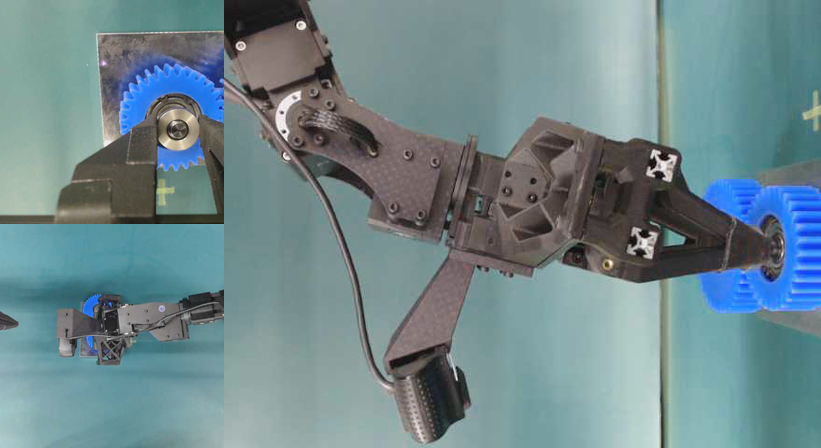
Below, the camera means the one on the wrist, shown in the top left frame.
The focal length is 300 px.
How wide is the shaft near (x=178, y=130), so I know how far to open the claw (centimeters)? 1.2
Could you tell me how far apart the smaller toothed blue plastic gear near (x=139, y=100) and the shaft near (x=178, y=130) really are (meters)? 0.030
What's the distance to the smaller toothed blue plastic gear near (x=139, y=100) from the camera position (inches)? 7.0
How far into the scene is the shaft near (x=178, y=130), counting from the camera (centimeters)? 16.5
